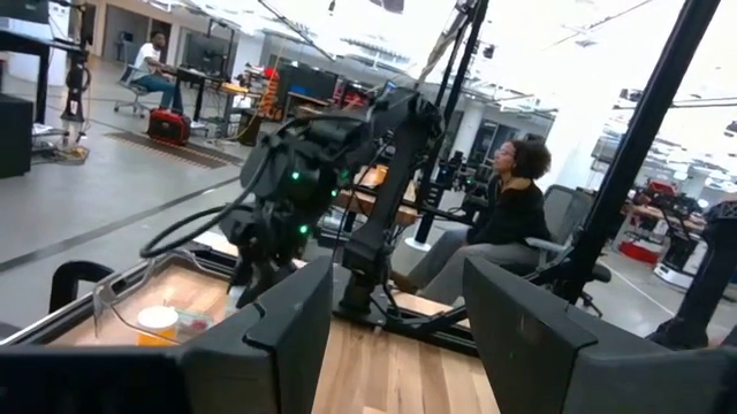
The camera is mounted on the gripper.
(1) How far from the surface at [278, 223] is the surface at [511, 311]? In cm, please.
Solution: 35.8 centimetres
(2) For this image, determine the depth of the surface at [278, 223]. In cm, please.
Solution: 41.1 centimetres
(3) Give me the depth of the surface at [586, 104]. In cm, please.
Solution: 427.4 centimetres
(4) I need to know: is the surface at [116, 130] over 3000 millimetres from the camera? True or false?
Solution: True
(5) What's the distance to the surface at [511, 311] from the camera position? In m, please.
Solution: 0.078 metres
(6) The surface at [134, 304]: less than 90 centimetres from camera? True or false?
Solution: True
